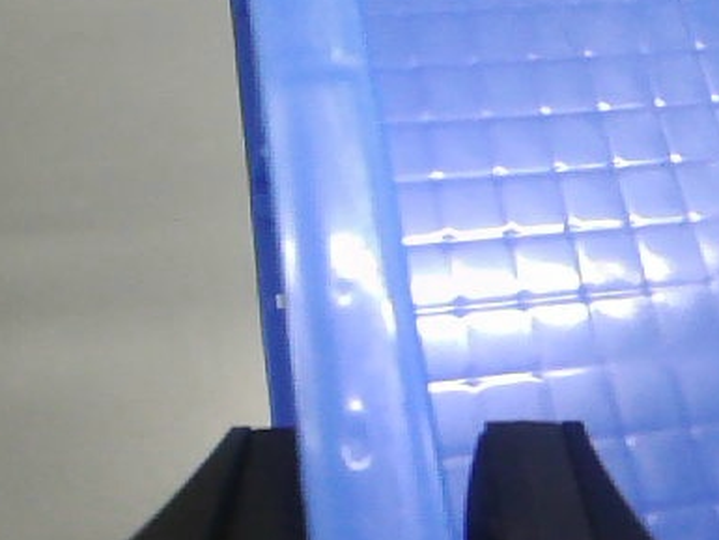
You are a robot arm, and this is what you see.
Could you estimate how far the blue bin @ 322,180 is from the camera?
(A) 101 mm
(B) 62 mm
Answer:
A
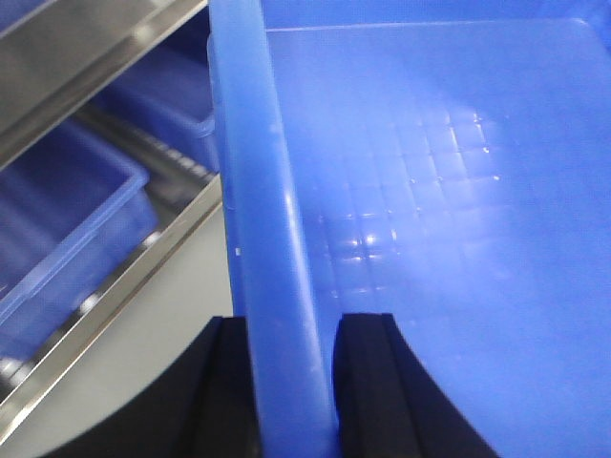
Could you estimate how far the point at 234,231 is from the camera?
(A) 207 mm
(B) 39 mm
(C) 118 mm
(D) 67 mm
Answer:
C
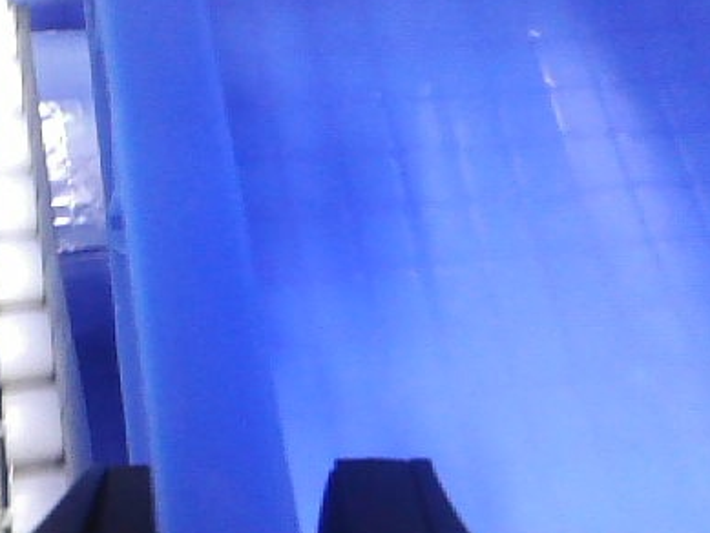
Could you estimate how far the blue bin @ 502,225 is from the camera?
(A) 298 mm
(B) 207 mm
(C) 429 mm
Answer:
A
